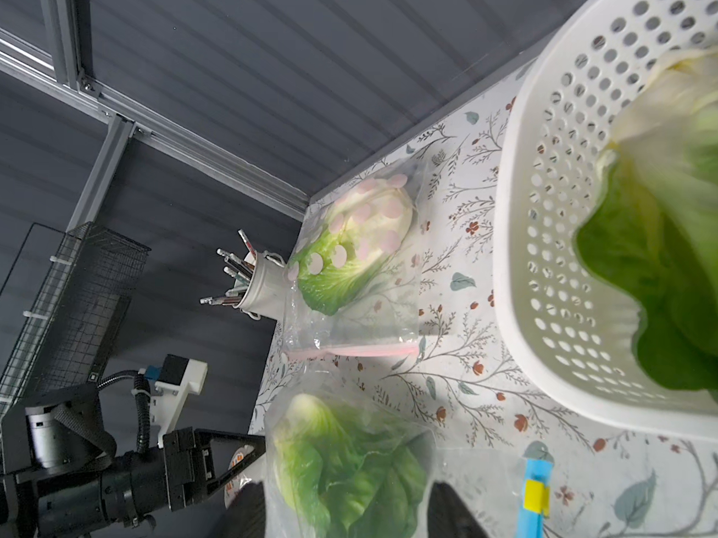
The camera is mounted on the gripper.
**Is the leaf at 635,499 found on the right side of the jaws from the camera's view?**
Yes.

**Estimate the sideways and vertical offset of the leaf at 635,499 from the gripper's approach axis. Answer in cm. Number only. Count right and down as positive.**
[15.8, 10.0]

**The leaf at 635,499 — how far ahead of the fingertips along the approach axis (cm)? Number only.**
7.5

